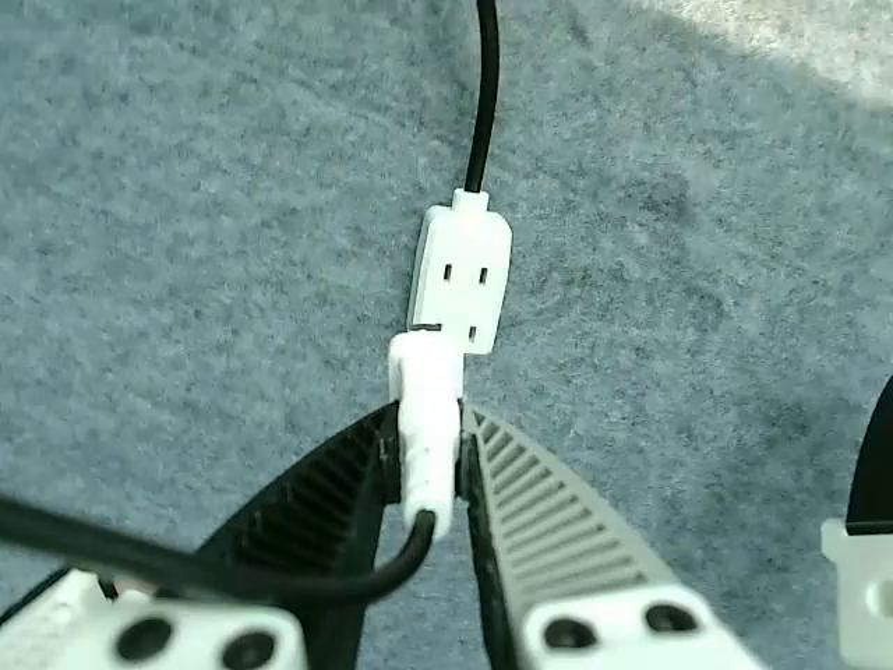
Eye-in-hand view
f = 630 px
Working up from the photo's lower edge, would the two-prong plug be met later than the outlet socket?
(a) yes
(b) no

(b)

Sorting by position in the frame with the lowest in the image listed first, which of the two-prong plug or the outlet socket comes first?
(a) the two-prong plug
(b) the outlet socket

(a)

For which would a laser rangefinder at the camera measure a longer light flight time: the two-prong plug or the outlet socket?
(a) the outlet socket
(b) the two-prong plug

(a)

